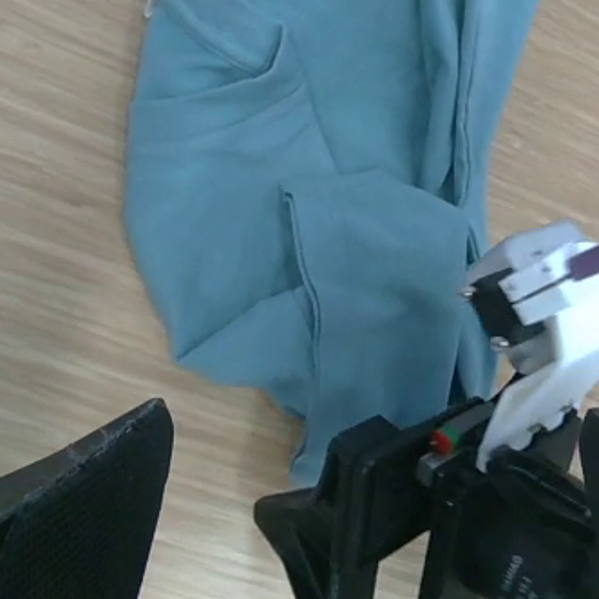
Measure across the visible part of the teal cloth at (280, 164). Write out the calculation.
Real size ≈ 18.9 cm
Edge pixels: (129, 140), (484, 198)
Size in the image = √((484 - 129)² + (198 - 140)²) = 360 px
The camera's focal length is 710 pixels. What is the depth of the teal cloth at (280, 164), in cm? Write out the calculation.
Distance from the camera = focal length · real size / size in the image = 710 · 18.9 / 360 = 37.3 cm
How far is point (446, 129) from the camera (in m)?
0.375
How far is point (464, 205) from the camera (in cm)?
38.4
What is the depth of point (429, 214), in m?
0.375
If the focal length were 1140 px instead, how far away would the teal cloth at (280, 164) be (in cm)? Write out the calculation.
Distance from the camera = focal length · real size / size in the image = 1140 · 18.9 / 360 = 59.9 cm
